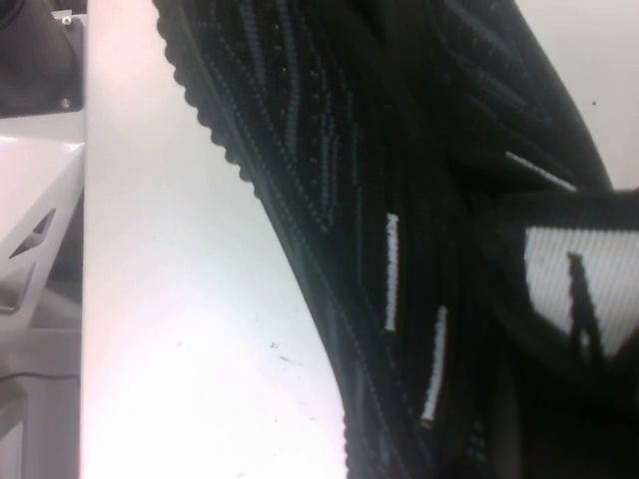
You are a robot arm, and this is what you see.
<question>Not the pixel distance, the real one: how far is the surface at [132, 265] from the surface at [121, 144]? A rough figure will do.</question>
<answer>around 88 mm</answer>
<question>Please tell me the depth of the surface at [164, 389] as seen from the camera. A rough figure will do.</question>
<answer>around 387 mm</answer>
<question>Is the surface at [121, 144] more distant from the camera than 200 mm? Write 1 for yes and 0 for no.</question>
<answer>1</answer>
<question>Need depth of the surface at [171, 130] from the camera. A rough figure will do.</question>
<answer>around 428 mm</answer>
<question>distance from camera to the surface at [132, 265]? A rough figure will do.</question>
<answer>around 407 mm</answer>
